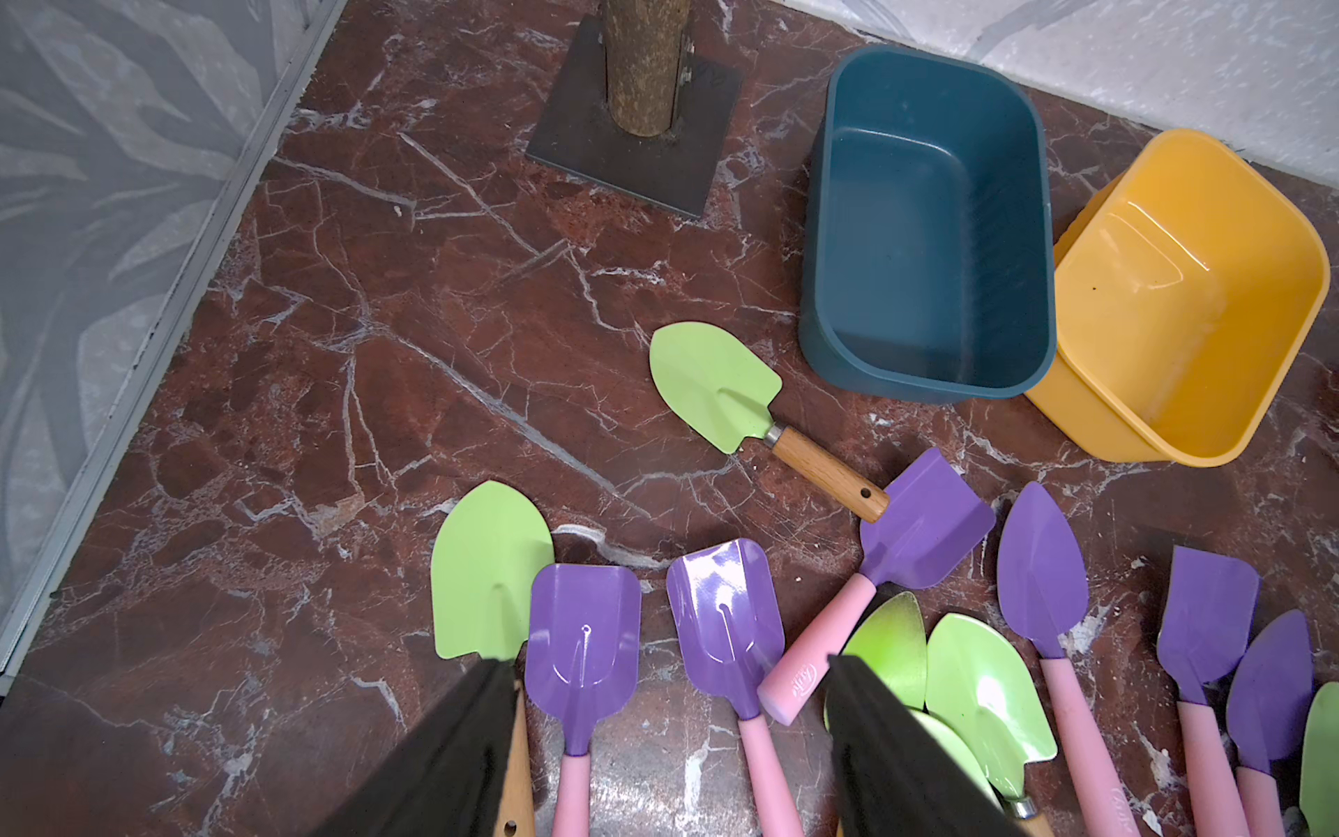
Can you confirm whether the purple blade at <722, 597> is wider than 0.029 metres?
Yes.
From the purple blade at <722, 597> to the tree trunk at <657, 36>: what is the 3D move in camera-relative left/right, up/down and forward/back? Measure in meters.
0.041 metres left, 0.335 metres up, 0.005 metres forward.
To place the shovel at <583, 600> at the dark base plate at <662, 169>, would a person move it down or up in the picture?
Up.
